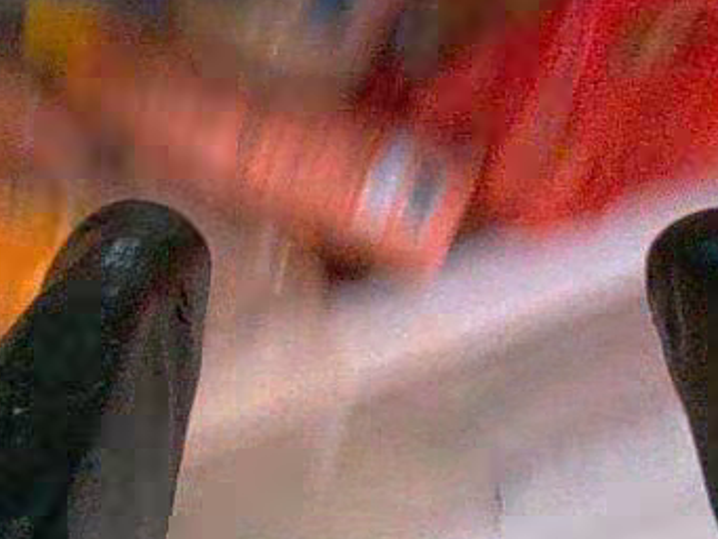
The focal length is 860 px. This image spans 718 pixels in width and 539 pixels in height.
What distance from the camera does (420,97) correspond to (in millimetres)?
283

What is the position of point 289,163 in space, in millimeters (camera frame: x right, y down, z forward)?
(-23, -35, 284)

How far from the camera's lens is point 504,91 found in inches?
11.23

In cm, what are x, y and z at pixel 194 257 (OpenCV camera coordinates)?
(-1.8, -0.1, 9.6)

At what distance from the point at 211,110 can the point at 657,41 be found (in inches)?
5.65

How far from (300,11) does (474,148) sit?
0.07m

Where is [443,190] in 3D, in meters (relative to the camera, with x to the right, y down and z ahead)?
(0.028, -0.027, 0.289)

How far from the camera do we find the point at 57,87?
0.840ft

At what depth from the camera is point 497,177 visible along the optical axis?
292 mm

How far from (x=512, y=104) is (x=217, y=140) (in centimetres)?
9.8

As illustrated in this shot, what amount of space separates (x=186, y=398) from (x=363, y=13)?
202mm

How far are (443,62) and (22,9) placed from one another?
0.13m

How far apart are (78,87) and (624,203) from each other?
0.600 feet

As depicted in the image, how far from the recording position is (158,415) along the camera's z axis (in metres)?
0.08

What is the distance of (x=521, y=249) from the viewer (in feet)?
0.98

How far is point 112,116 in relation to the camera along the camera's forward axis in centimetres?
26.2

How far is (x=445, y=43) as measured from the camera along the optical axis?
0.28 metres

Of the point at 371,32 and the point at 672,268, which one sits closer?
the point at 672,268

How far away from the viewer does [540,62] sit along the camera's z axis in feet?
0.93

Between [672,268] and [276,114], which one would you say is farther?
[276,114]
